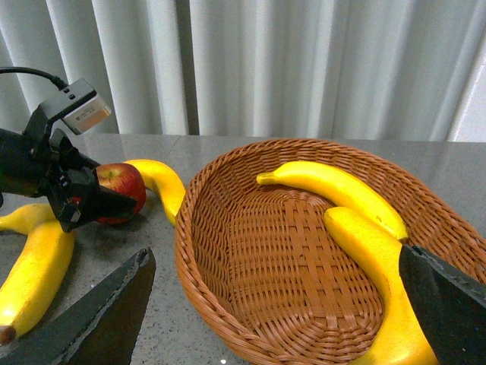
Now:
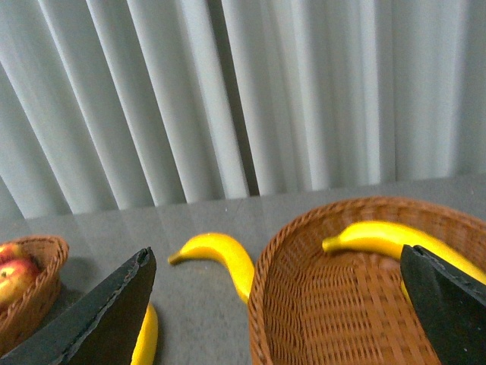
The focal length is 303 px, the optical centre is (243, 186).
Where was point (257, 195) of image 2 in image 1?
[196, 134]
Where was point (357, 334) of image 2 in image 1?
[279, 254]
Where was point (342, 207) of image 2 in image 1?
[279, 145]
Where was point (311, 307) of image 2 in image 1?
[239, 231]
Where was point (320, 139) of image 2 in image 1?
[267, 84]
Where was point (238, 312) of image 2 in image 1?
[165, 233]
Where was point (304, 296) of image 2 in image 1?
[234, 221]
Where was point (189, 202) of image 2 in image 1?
[122, 133]
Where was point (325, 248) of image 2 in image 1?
[259, 182]
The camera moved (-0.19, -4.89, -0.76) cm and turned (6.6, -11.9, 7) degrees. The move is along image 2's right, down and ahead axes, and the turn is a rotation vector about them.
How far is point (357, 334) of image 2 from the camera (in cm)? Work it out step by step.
Same point in image 1: (279, 254)
Lens distortion: small
Without the rotation = (279, 254) rotated by (-6.6, 11.9, -7) degrees = (359, 287)
Disparity in y = 287 - 334 = -47 px
Pixels from centre = 287 - 186 = 101 px
Depth = (focal length · move down - pixels from centre · move ahead) / disparity = (303 · (-4.89) - 101 · (-0.76)) / (-47) = (-1481.67 - (-76.76)) / (-47) = -1404.91 / (-47) = 29.9 cm
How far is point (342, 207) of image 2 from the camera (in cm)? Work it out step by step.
Same point in image 1: (279, 145)
Lens distortion: small
Without the rotation = (279, 145) rotated by (-6.6, 11.9, -7) degrees = (341, 171)
Disparity in y = 171 - 207 = -36 px
Pixels from centre = 171 - 186 = -15 px
Depth = (focal length · move down - pixels from centre · move ahead) / disparity = (303 · (-4.89) - (-15) · (-0.76)) / (-36) = (-1481.67 - 11.4) / (-36) = -1493.07 / (-36) = 41.5 cm
